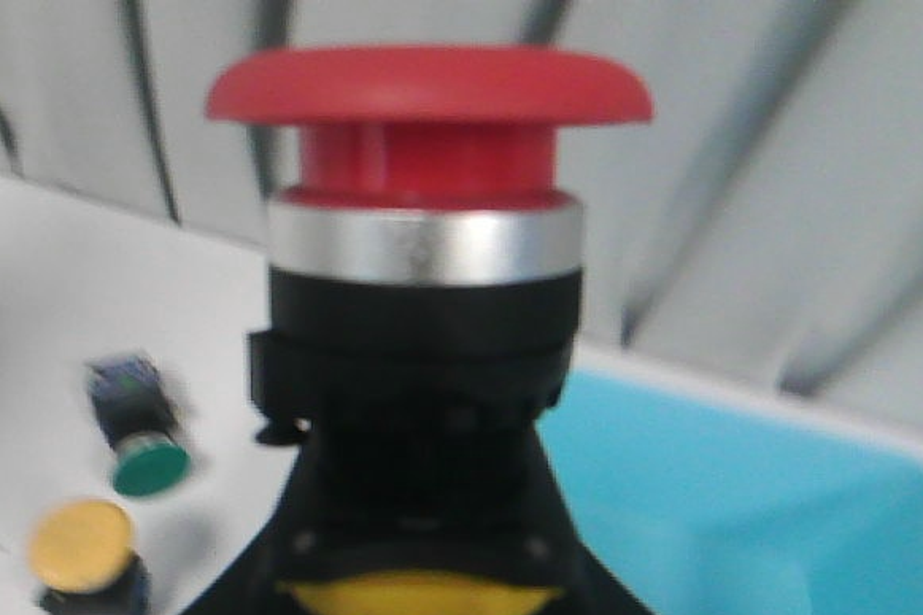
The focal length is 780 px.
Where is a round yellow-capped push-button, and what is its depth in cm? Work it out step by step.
Position in the image: (81, 544)
Opposite edges: (81, 501), (81, 591)
Span in the image = 591 - 501 = 90 px
Real span ≈ 3.6 cm
Depth = focal length × real span / span in the image = 780 × 3.6 / 90 = 31.2 cm
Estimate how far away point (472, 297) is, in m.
0.07
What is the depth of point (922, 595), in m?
0.34
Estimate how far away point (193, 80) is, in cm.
43.8
